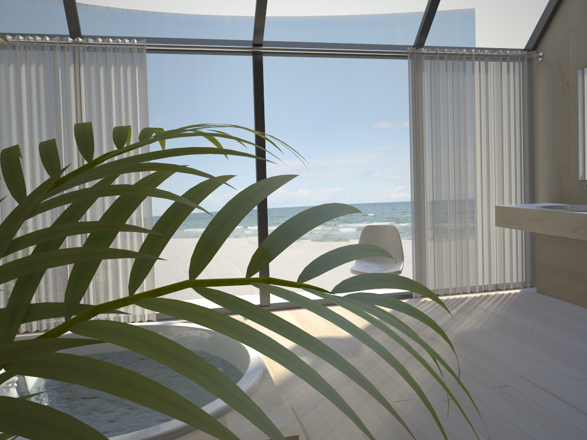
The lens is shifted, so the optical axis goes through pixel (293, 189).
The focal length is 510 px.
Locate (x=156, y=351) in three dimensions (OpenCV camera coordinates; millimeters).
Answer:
(-69, 82, 256)

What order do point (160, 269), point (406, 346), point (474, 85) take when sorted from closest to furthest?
1. point (406, 346)
2. point (474, 85)
3. point (160, 269)

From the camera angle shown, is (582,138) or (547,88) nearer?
(582,138)

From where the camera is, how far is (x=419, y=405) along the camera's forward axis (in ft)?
7.73

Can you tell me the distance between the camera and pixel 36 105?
359cm

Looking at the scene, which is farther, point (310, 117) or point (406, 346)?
point (310, 117)

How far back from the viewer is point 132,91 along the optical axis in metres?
3.73

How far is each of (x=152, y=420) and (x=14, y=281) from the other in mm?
1937

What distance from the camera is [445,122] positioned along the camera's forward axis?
426 cm

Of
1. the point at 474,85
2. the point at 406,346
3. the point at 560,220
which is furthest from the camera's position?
the point at 474,85

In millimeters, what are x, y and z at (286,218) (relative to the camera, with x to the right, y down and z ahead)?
(-188, 828, 14483)

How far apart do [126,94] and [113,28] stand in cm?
1070

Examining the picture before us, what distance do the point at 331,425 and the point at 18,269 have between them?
83.9 inches

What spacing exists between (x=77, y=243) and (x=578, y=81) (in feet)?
13.2

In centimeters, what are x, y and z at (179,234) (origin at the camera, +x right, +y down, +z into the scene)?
(-314, 122, 1391)

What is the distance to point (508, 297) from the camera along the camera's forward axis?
427 cm

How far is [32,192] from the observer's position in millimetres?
390

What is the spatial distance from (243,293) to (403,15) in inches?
357

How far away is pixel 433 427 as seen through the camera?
2.15 metres

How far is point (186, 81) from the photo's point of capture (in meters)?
13.9

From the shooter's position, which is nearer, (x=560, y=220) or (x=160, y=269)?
(x=560, y=220)

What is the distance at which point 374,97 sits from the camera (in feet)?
47.3

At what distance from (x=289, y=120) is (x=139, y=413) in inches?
491
